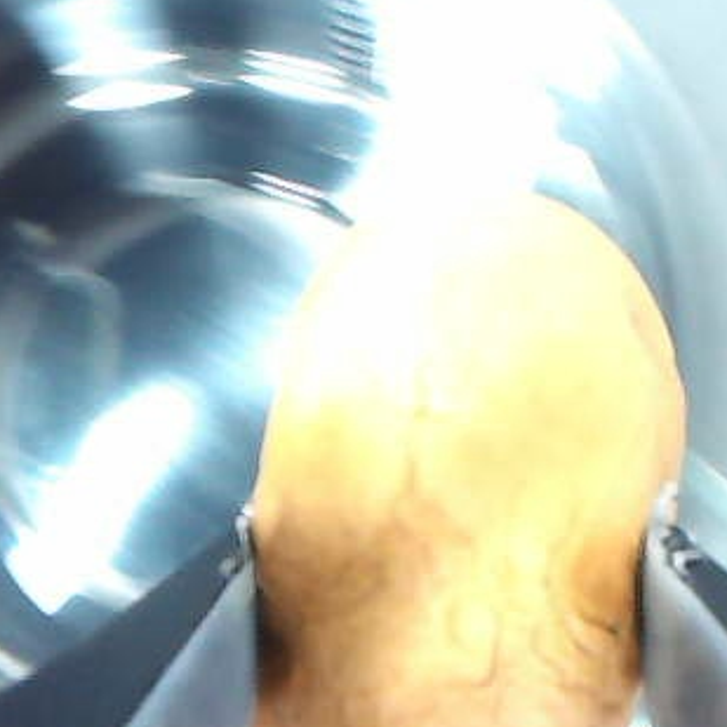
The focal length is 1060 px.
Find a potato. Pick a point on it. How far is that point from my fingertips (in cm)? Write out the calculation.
Where the fingertips would meet: at (451, 549), depth ≈ 13.4 cm
Potato: at (471, 448), depth ≈ 11.9 cm
Forward = object depth - fingertip depth = 11.9 - 13.4 = -1.5 cm
Right of the fingertips ≈ 0.2 cm
Down from the fingertips ≈ -1.4 cm
Distance = √(forward² + right² + down²) = √((-1.5)² + 0.2² + (-1.4)²) = 2.1 cm
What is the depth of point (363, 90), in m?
0.302
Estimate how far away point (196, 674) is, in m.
0.106
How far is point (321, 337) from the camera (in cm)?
12.6
